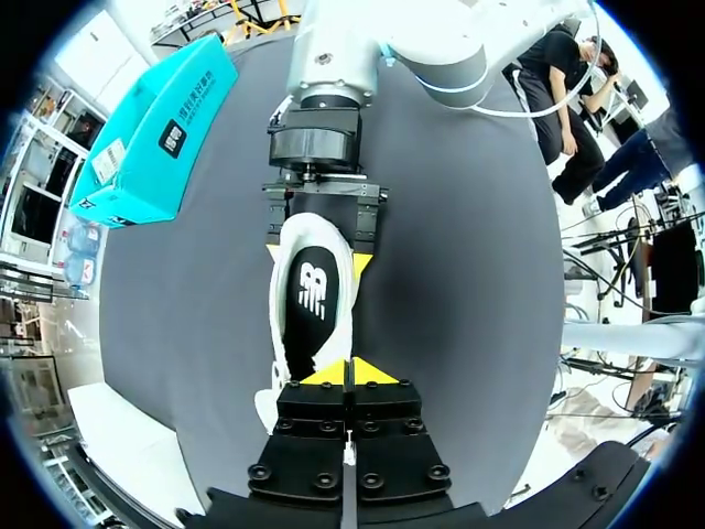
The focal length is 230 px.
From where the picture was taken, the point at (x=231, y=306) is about twenty-nine centimetres away.
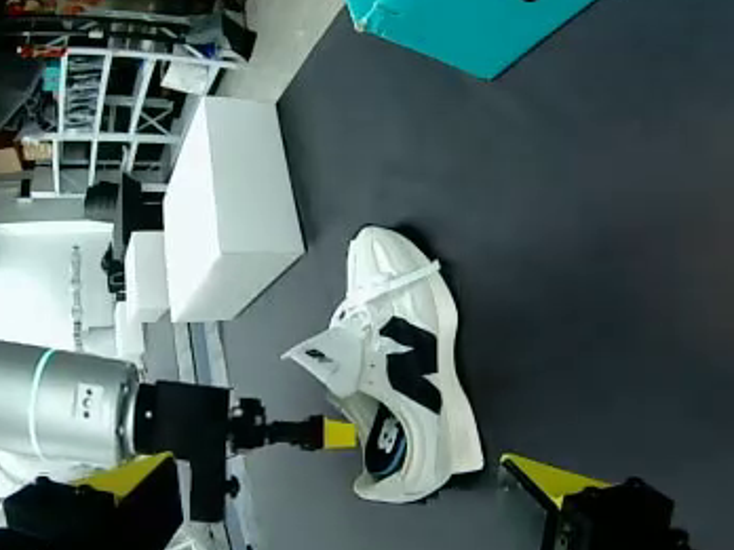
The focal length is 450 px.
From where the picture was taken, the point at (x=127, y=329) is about two hundred forty-nine centimetres away.
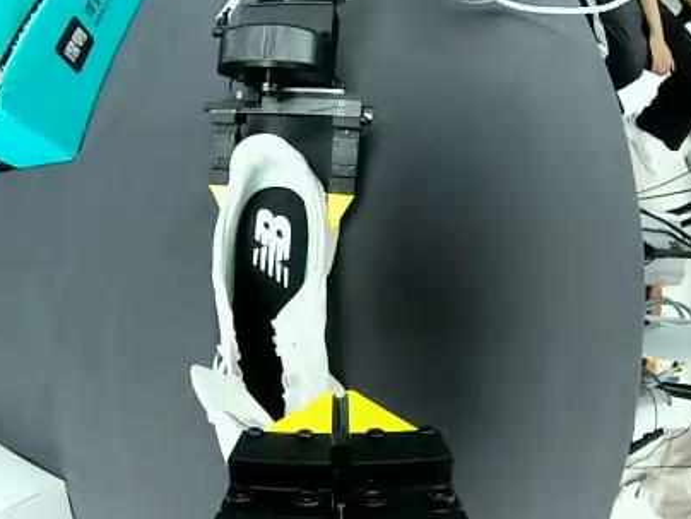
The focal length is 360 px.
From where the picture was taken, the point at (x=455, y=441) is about twenty-nine centimetres away.
